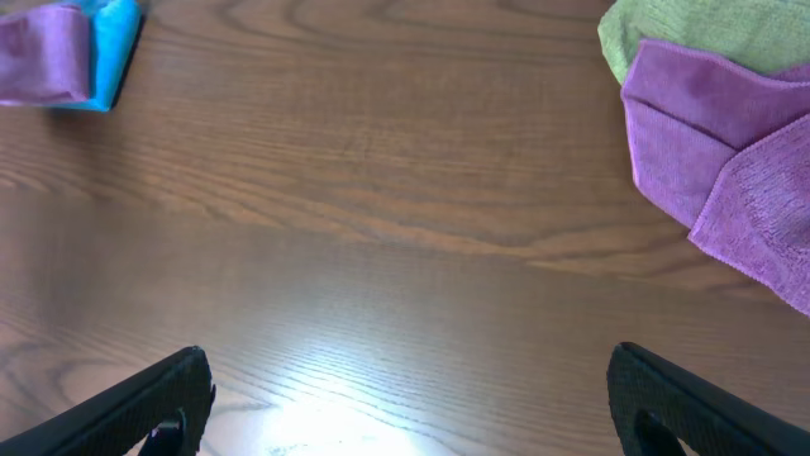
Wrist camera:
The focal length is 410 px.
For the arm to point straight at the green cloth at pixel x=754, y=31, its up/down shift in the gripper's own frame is 7.7 cm up.
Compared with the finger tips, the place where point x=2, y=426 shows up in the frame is lower.
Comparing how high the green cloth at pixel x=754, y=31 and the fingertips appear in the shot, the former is higher.
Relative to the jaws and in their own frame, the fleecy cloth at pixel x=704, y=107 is 24.6 cm right, 2.2 cm up and 27.3 cm forward.
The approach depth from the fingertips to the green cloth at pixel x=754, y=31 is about 27.1 cm.
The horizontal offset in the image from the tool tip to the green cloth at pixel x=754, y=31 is 26.5 cm right.
